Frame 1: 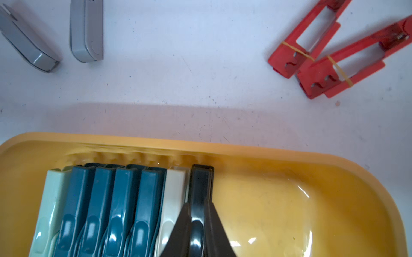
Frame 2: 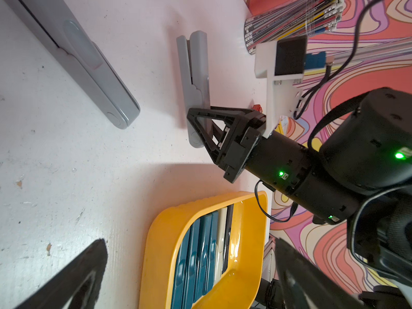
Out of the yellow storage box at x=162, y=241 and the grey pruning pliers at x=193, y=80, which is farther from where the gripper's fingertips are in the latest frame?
grey pruning pliers
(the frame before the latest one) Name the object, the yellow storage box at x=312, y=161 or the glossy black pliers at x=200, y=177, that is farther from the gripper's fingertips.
yellow storage box
